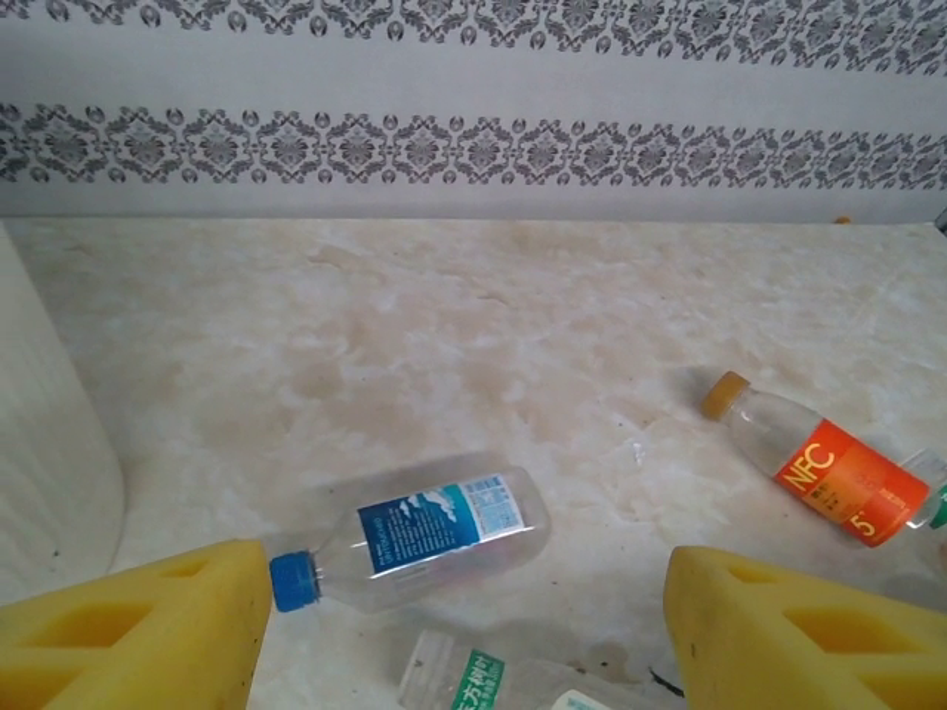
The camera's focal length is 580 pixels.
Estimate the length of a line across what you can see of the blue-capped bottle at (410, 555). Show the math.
Actual size ≈ 6.3 cm
Edge pixels: (392, 497), (423, 595)
Size in the image = √((423 - 392)² + (595 - 497)²) = 103 px
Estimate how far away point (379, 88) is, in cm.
49.3
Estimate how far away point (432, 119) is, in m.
0.524
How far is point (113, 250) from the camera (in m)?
0.508
